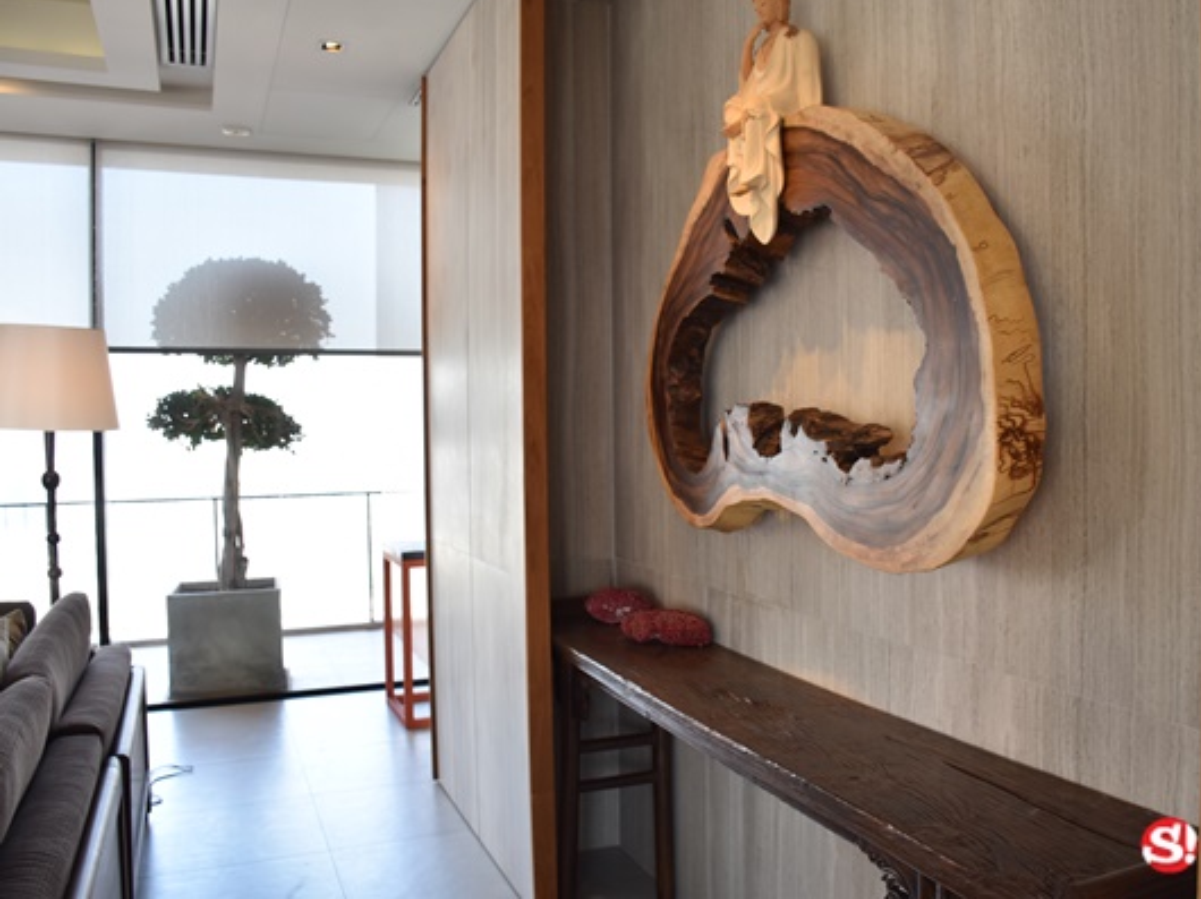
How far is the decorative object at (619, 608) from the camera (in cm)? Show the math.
Edges: (589, 615), (645, 590)
Real size ~ 19.7 cm
Apparent size = sqrt((645 - 589)**2 + (615 - 590)**2) = 61 px
Focal length ~ 1020 px
Depth = focal length * real size / apparent size = 1020 * 19.7 / 61 = 329.4 cm
